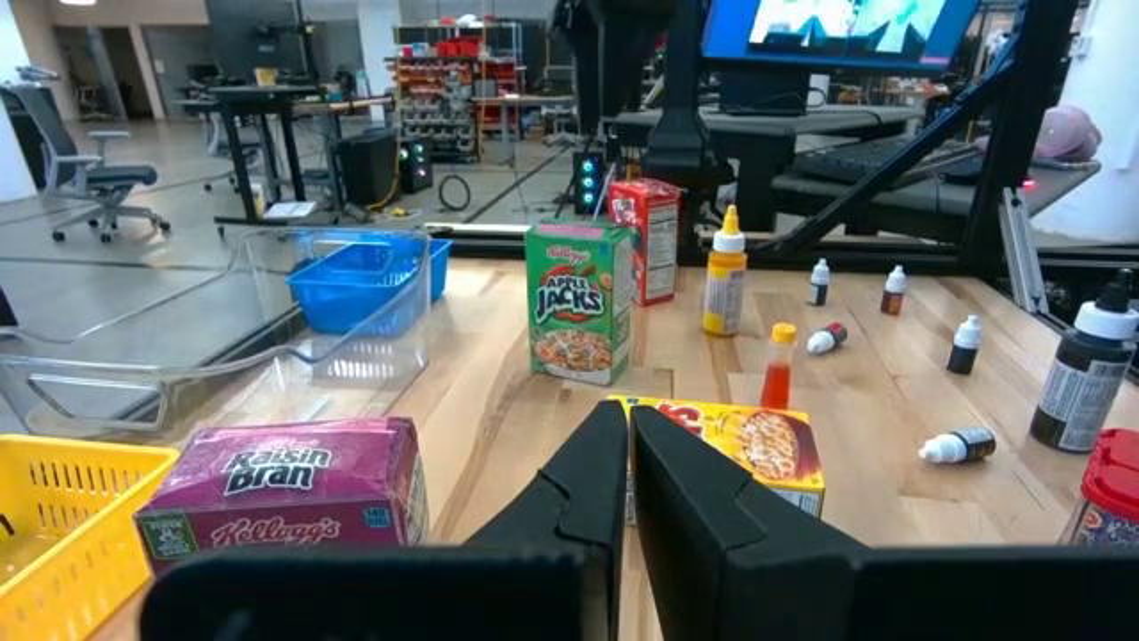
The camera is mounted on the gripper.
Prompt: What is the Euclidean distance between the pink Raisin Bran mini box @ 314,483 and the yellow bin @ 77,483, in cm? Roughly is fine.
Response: 26 cm

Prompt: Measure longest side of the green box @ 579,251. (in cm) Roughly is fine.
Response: 13 cm

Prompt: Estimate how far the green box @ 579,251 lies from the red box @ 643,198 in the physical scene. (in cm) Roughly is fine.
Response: 18 cm

